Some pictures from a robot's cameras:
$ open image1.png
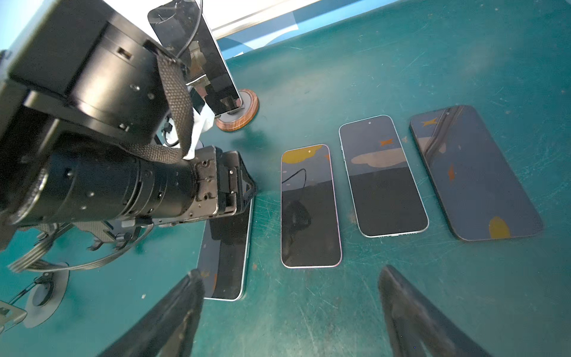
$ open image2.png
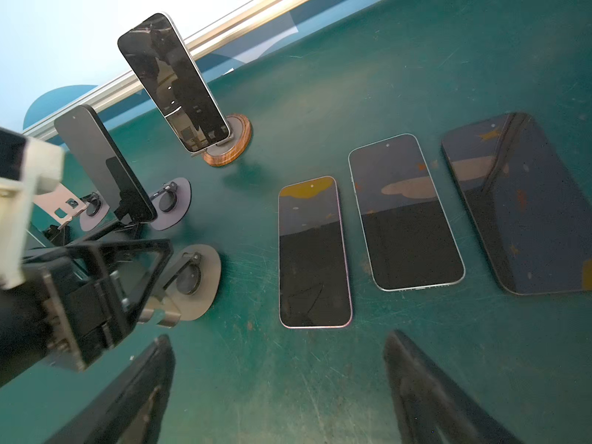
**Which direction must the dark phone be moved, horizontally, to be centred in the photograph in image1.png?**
Left.

